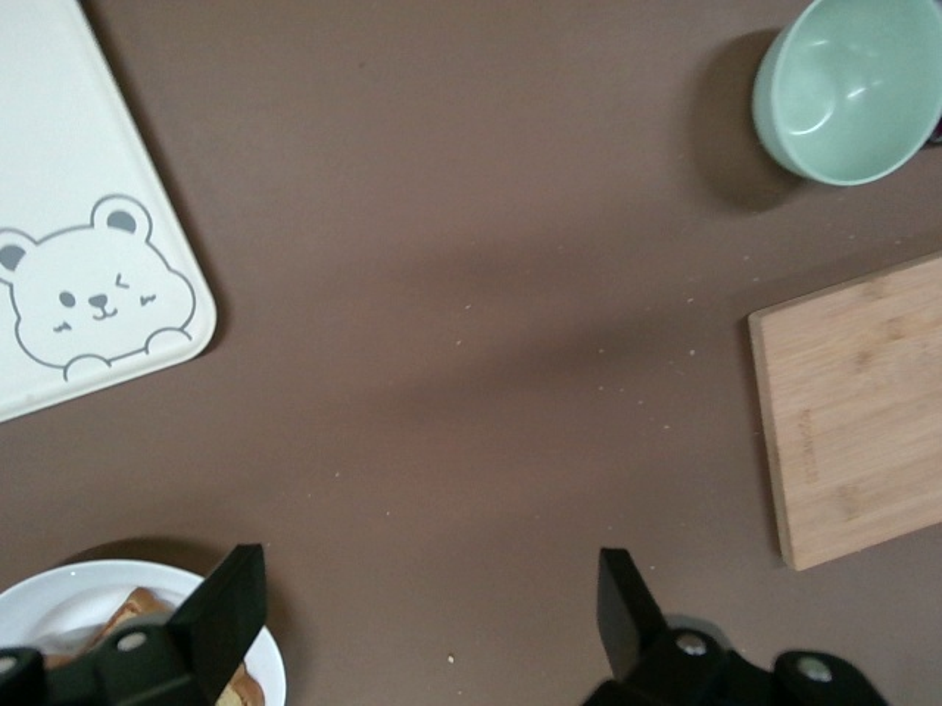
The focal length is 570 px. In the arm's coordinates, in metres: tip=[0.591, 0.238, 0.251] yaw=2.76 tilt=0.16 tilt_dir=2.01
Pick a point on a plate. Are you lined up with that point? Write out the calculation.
Plate: at (61, 606)
Going straight down, the gripper lands at: (414, 360)
Error right in the image ≈ -0.260 m
Error up in the image ≈ -0.170 m
Image right, in the arm's axes = (cos(yaw), sin(yaw)) = (cos(2.76), sin(2.76)) = (-0.928, 0.372)
Image up, in the arm's axes = (-sin(yaw), cos(yaw)) = (-0.372, -0.928)
Move = error right × image right + error up × image up = -0.260 × (-0.928, 0.372) + (-0.170) × (-0.372, -0.928) = (0.305, 0.061) m
Target = tip + move = (0.591, 0.238) + (0.305, 0.061) = (0.896, 0.299) m
Length of the move = √(0.305² + 0.061²) = 0.311 m
Lined up (within 0.02 m)? 0.311 ≥ 0.02, so no
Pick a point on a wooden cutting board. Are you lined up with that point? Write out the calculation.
Wooden cutting board: at (848, 353)
Going straight down, the gripper lands at: (414, 360)
Error right in the image ≈ 0.337 m
Error up in the image ≈ -0.004 m
Image right, in the arm's axes = (cos(yaw), sin(yaw)) = (cos(2.76), sin(2.76)) = (-0.928, 0.372)
Image up, in the arm's axes = (-sin(yaw), cos(yaw)) = (-0.372, -0.928)
Move = error right × image right + error up × image up = 0.337 × (-0.928, 0.372) + (-0.004) × (-0.372, -0.928) = (-0.311, 0.129) m
Target = tip + move = (0.591, 0.238) + (-0.311, 0.129) = (0.280, 0.367) m
Length of the move = √((-0.311)² + 0.129²) = 0.337 m
Lined up (within 0.02 m)? 0.337 ≥ 0.02, so no
